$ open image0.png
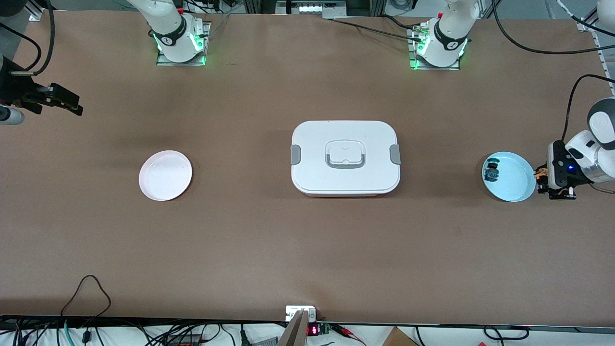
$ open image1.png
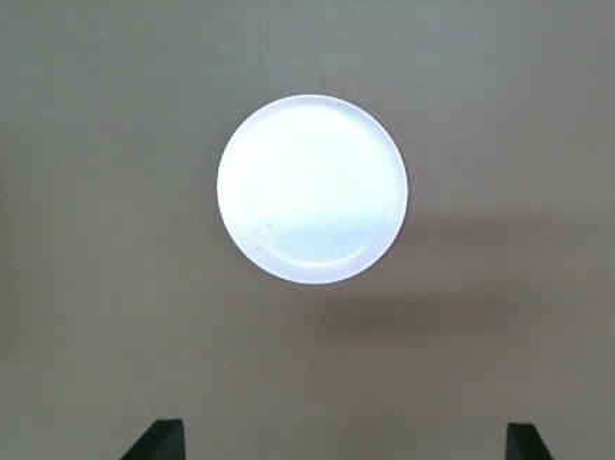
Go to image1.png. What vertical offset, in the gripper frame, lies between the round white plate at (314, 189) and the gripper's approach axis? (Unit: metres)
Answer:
up by 0.063
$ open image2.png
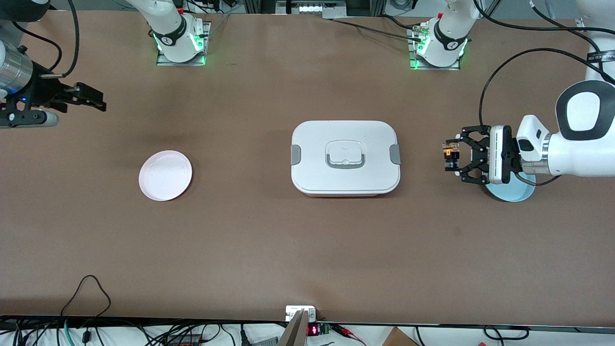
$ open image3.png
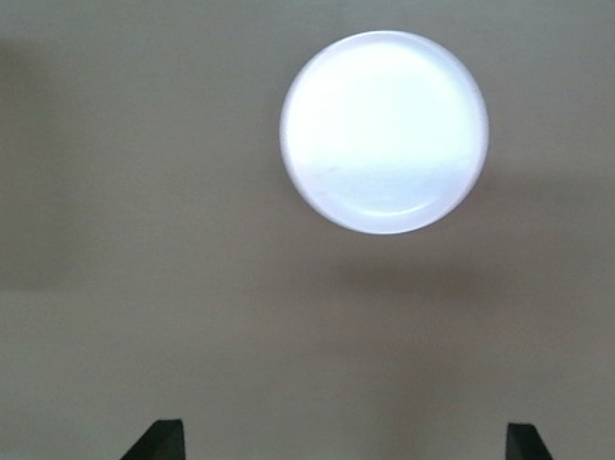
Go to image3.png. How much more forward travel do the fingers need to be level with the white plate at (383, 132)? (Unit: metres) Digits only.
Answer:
0.368
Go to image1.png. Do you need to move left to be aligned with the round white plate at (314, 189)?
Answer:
Yes.
